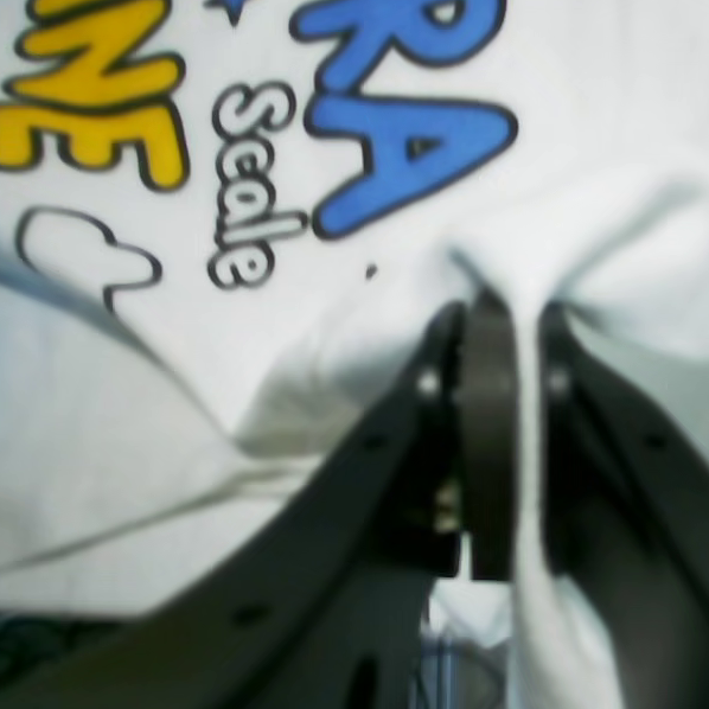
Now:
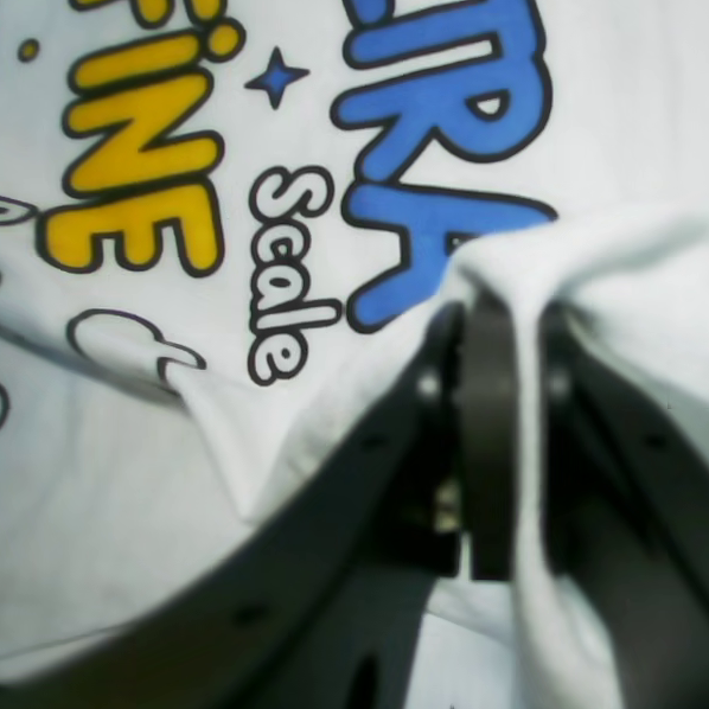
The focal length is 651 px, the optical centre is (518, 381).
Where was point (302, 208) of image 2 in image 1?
[265, 123]
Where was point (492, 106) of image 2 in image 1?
[448, 12]
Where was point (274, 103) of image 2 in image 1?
[233, 20]
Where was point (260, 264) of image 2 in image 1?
[225, 181]
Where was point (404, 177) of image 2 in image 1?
[365, 86]
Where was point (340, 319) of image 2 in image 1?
[306, 229]
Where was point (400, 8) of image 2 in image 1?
out of view
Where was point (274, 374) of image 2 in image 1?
[238, 281]
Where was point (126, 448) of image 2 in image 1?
[100, 365]
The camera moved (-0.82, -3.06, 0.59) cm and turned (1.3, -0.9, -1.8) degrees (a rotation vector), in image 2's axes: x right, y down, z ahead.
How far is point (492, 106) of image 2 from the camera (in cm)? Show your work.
Same point in image 1: (448, 12)
Lens distortion: small
Without the rotation = (448, 12) rotated by (-1.3, 0.9, 1.8) degrees = (470, 30)
Shift in y = 30 - 106 = -76 px
Pixels from centre = 30 - 381 = -351 px
Depth = (focal length * move down - pixels from centre * move ahead) / shift = (651 * (-3.06) - (-351) * 0.59) / (-76) = (-1992.06 - (-207.09)) / (-76) = -1784.97 / (-76) = 23.5 cm
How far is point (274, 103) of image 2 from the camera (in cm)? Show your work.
Same point in image 1: (233, 20)
Lens distortion: small
Without the rotation = (233, 20) rotated by (-1.3, 0.9, 1.8) degrees = (260, 33)
Shift in y = 33 - 103 = -70 px
Pixels from centre = 33 - 381 = -348 px
Depth = (focal length * move down - pixels from centre * move ahead) / shift = (651 * (-3.06) - (-348) * 0.59) / (-70) = (-1992.06 - (-205.32)) / (-70) = -1786.74 / (-70) = 25.5 cm
